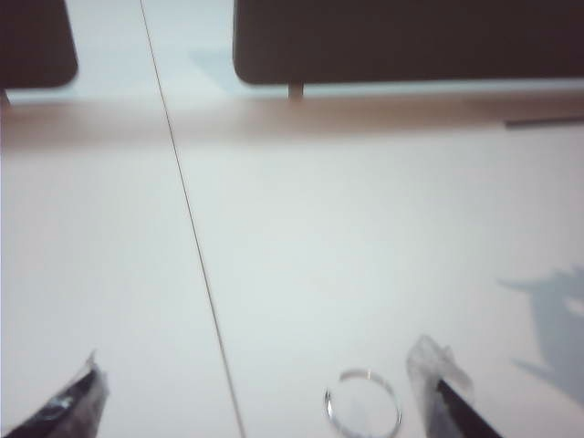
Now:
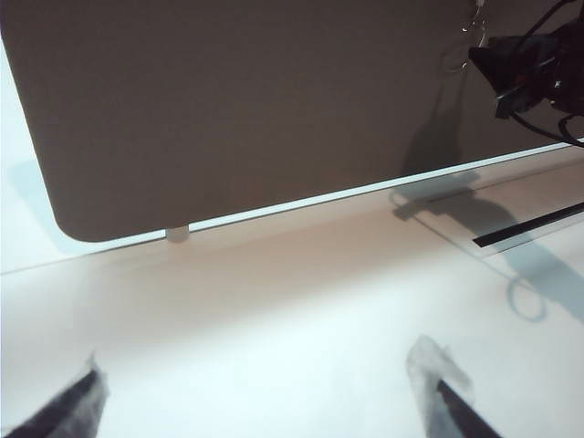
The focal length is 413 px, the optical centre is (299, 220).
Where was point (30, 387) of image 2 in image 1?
[222, 145]
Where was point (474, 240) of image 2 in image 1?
[507, 122]
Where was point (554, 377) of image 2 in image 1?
[542, 193]
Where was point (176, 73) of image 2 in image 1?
out of view
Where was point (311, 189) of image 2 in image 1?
[387, 75]
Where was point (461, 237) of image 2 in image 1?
[495, 123]
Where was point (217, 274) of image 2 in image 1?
[321, 118]
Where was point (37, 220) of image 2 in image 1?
[209, 79]
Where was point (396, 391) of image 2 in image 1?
[432, 180]
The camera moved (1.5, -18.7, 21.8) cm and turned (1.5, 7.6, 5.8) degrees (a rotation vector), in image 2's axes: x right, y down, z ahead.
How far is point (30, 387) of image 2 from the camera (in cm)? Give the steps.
Match in image 1: (222, 145)
Lens distortion: small
With the camera's turn undone = (222, 145) rotated by (-1.5, -7.6, -5.8) degrees = (157, 165)
Disparity in y = 165 - 387 = -222 px
Pixels from centre = 165 - 220 = -55 px
Depth = (focal length * move down - pixels from centre * move ahead) / disparity = (413 * (-18.7) - (-55) * 21.8) / (-222) = (-7723.1 - (-1199)) / (-222) = -6524.1 / (-222) = 29.4 cm
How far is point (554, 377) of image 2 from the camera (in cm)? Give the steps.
Match in image 1: (542, 193)
Lens distortion: small
With the camera's turn undone = (542, 193) rotated by (-1.5, -7.6, -5.8) degrees = (470, 185)
Disparity in y = 185 - 377 = -192 px
Pixels from centre = 185 - 220 = -35 px
Depth = (focal length * move down - pixels from centre * move ahead) / disparity = (413 * (-18.7) - (-35) * 21.8) / (-192) = (-7723.1 - (-763)) / (-192) = -6960.1 / (-192) = 36.3 cm
